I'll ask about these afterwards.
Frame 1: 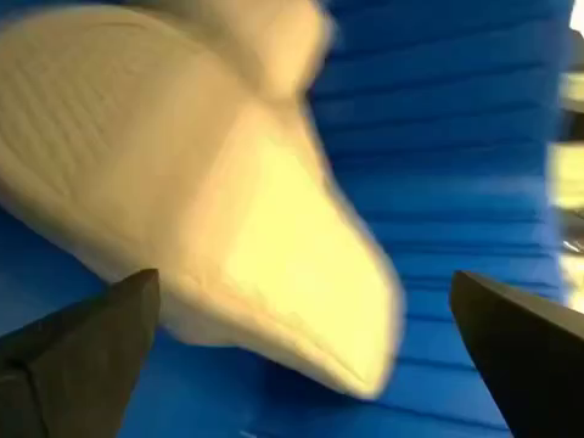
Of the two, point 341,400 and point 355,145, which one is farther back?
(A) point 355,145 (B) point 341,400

(A)

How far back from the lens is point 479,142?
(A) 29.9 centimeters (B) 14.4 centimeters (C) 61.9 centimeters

(A)

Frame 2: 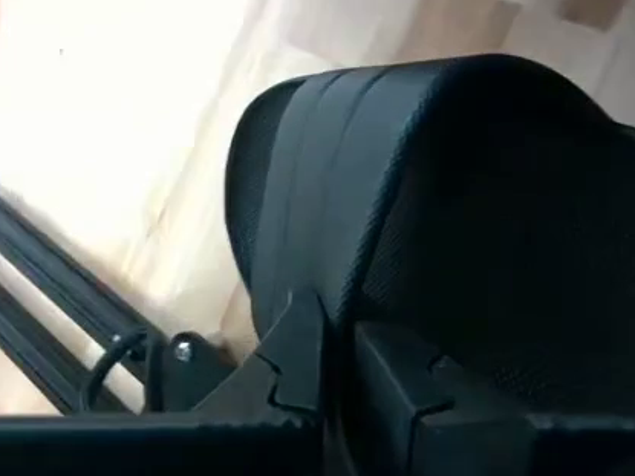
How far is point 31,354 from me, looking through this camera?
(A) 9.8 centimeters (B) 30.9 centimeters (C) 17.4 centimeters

(B)

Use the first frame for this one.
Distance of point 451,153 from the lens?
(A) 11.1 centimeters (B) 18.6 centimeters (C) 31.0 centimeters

(C)

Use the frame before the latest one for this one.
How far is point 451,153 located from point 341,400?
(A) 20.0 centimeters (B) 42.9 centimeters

(A)

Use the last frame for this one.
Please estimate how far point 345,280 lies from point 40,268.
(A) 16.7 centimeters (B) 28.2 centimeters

(B)

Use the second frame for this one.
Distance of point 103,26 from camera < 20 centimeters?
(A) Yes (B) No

(B)

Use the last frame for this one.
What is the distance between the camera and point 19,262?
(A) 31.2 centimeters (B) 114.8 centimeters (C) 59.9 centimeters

(A)

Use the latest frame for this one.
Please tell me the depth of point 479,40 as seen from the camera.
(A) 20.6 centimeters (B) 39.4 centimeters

(A)

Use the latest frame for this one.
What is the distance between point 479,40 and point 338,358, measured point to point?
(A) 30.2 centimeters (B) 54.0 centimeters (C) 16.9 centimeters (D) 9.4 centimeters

(C)

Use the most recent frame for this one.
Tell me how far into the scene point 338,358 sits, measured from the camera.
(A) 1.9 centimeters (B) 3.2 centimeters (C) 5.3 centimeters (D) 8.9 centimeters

(D)

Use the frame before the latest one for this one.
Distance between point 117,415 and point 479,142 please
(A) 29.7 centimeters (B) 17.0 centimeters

(A)

